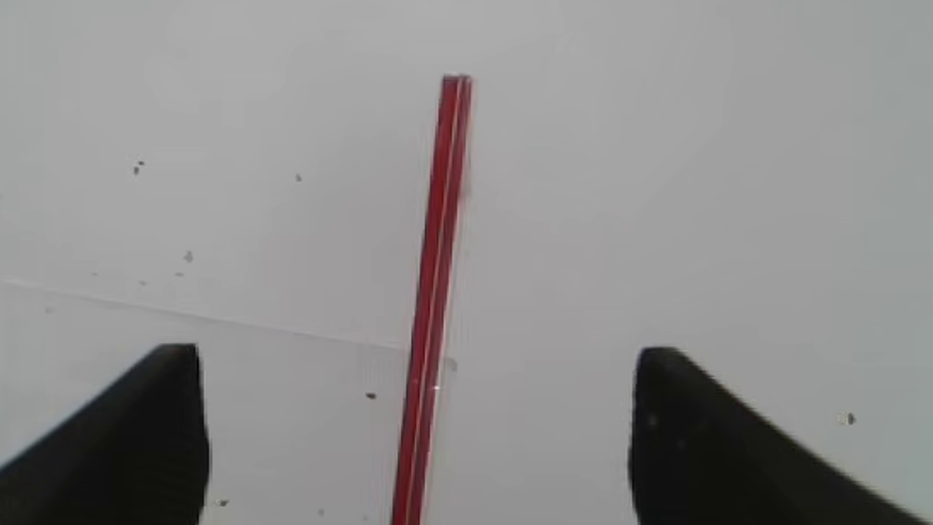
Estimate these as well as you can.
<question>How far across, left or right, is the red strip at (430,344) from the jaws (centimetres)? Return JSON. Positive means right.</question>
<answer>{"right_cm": 0.5}</answer>
